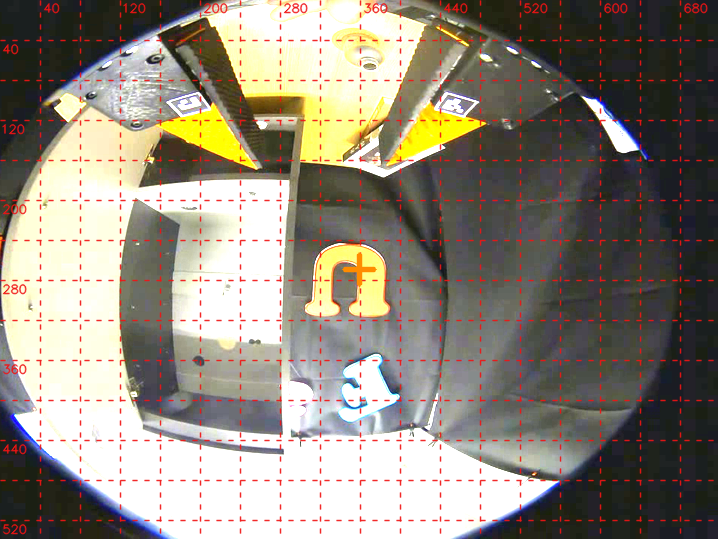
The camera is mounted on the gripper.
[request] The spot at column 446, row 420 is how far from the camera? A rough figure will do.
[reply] about 81 centimetres
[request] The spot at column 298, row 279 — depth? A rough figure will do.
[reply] about 84 centimetres
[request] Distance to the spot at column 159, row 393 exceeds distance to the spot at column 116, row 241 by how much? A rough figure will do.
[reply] about 12 centimetres
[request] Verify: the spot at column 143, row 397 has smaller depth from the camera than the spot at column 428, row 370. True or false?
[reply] true
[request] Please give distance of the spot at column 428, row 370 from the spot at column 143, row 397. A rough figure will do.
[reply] about 105 centimetres
